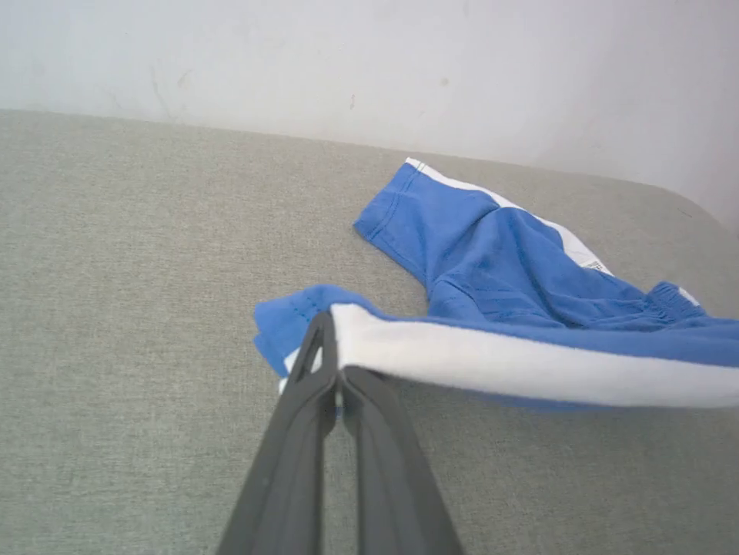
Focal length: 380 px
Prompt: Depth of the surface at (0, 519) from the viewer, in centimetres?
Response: 15.7 centimetres

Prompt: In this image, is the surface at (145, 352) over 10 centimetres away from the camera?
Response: yes

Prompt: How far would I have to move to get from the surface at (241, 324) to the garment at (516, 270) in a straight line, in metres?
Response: 0.207 metres

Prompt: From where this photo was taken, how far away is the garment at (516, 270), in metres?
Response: 0.300 metres

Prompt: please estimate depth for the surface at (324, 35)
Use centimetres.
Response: 46.6 centimetres

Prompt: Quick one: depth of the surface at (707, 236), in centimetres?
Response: 43.8 centimetres

